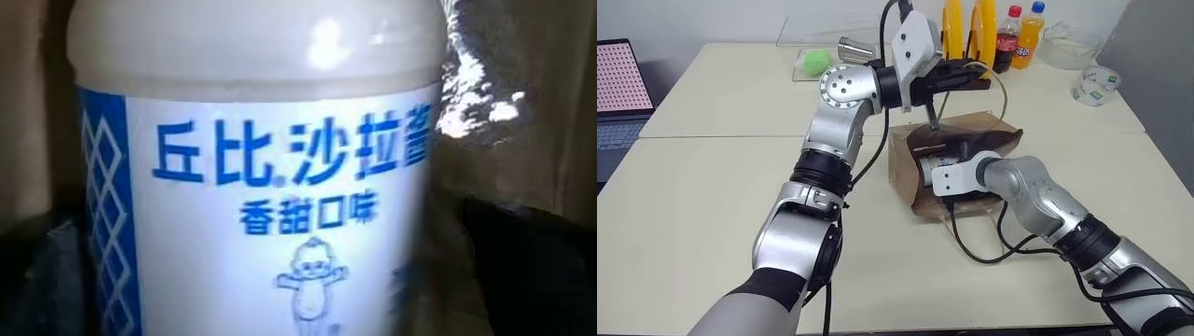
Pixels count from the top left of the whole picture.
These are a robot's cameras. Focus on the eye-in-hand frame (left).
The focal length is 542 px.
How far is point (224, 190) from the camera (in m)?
0.066
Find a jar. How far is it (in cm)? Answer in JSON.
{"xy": [254, 197], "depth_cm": 6.6}
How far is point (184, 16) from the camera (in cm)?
6.2
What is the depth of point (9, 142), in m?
0.085
